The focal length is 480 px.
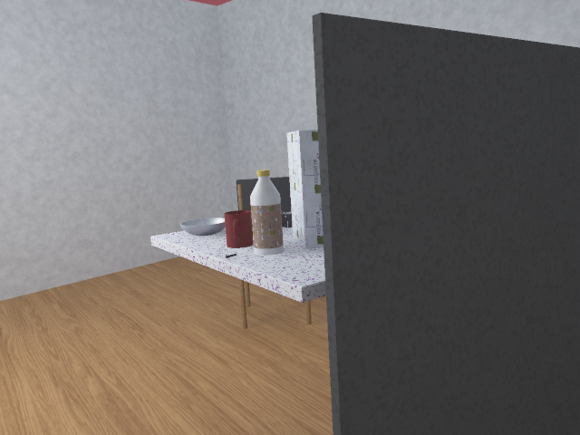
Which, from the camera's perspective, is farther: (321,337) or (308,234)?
(321,337)

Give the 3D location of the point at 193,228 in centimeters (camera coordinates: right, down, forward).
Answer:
(-27.3, 3.2, 136.9)

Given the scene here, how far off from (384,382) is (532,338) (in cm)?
51.2

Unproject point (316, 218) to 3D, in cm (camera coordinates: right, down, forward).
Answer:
(6.3, 0.3, 114.9)

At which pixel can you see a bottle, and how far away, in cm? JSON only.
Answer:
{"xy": [266, 217], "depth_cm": 110.2}

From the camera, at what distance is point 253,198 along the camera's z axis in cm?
110.7

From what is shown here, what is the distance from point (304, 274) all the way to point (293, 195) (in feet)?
1.236

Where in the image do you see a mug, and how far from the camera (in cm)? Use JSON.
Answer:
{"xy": [238, 228], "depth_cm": 120.4}

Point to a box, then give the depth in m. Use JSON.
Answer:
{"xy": [305, 188], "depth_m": 1.134}

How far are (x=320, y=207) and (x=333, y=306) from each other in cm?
40.9

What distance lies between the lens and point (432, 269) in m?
0.911

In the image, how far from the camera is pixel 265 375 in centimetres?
226.4

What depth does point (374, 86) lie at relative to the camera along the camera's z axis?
30.70 inches

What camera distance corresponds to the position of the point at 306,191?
1136 mm

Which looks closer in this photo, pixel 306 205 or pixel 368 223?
pixel 368 223

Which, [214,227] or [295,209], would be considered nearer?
[295,209]

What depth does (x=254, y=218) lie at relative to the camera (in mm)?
1116

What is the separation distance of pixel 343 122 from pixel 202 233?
29.19 inches

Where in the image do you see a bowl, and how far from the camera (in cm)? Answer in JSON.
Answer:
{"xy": [204, 229], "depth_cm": 137.0}

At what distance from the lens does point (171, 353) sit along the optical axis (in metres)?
2.568

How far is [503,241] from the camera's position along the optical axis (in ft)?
3.435
